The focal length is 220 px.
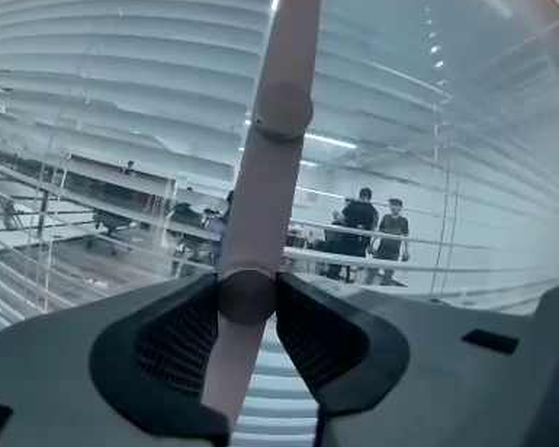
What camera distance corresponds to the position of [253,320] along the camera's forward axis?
0.113 m

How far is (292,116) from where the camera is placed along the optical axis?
106 millimetres

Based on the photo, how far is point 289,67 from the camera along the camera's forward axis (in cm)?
10.6

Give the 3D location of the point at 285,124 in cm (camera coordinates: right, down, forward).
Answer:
(0.4, -5.1, 10.6)

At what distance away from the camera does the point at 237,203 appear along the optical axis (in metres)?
0.112

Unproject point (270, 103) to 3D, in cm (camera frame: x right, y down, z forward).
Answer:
(-0.3, -6.2, 10.3)

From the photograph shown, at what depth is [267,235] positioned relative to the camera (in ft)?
0.387

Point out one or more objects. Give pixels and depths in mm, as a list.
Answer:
- grey tilt wand (283, 60): 105 mm

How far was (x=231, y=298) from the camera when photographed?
109 millimetres

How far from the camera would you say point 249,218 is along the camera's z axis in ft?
0.376

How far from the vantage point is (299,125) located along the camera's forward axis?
0.352ft
